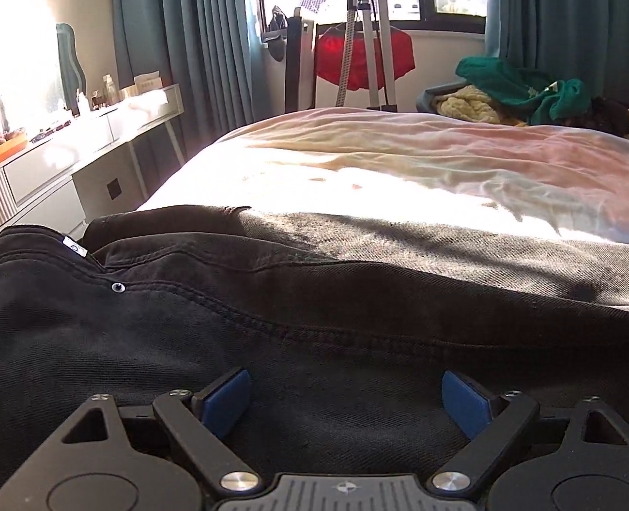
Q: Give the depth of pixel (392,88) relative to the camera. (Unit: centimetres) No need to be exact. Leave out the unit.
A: 105
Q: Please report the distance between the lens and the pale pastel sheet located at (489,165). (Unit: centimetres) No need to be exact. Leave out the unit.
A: 42
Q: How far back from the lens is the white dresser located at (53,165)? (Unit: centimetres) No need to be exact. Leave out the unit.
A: 88
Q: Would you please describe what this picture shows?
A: A gripper with blue pads is positioned over a dark denim-like garment on a bed with a pastel cover, in a sunlit bedroom with a white dresser and blue-grey curtains.
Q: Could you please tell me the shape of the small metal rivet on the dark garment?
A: Round
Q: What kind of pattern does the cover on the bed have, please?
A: Soft, blended pastel bands
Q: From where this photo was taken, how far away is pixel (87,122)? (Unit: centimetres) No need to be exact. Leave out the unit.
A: 102
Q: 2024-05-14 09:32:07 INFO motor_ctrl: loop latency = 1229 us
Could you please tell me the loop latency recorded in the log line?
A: 1229 us
